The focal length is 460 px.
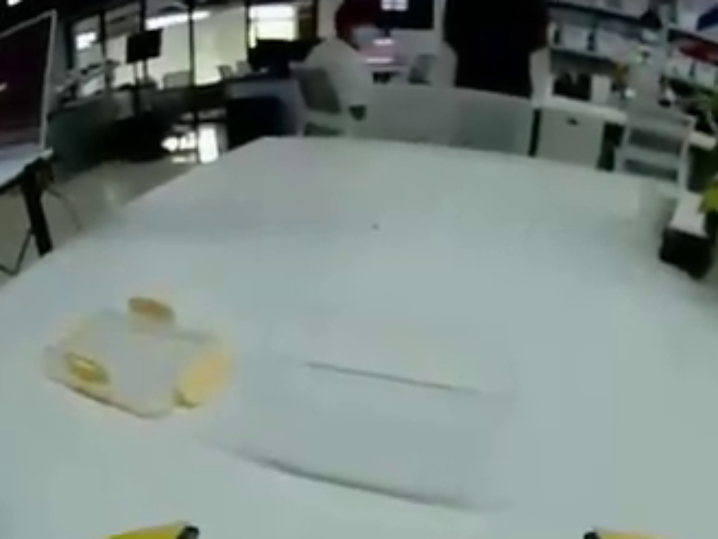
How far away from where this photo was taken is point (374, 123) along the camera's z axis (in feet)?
4.030

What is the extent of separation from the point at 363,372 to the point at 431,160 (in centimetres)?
73.9

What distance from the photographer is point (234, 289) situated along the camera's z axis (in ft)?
1.623

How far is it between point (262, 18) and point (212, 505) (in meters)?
6.219

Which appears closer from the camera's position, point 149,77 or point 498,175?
point 498,175

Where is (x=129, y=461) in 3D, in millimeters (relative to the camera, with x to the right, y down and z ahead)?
(-167, 131, 281)

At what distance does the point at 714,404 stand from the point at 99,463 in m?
0.514

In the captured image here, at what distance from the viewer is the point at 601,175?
99.0cm

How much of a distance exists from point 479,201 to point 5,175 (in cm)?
77.8

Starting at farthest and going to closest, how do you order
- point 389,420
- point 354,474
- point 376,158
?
point 376,158 > point 389,420 > point 354,474

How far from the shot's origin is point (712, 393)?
12.75 inches

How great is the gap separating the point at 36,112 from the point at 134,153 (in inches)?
186.37

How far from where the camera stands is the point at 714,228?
597mm

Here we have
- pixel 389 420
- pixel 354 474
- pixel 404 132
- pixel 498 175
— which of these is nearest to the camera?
pixel 354 474

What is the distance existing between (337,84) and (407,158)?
136.2 cm

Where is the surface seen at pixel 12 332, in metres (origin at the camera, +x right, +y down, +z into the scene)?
(-0.411, 0.057, 0.429)

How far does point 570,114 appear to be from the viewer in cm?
261.0

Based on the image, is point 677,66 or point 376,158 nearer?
point 376,158

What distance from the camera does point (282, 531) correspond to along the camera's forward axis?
23.8 centimetres

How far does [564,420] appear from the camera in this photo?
1.027 ft

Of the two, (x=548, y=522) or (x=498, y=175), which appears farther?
(x=498, y=175)

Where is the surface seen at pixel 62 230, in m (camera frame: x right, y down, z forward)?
(-2.126, -0.351, 2.823)

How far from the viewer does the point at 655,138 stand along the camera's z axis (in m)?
2.481
